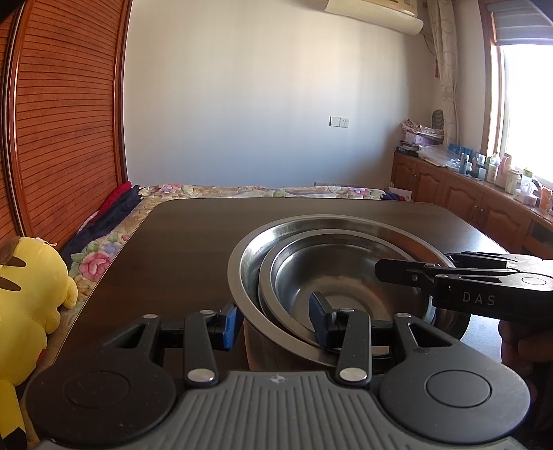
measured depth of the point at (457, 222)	19.0in.
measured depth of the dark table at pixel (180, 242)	13.5in.
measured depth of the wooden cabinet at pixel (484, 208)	45.6in.
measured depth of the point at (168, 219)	16.1in.
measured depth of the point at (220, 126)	76.1in.
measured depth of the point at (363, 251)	8.9in.
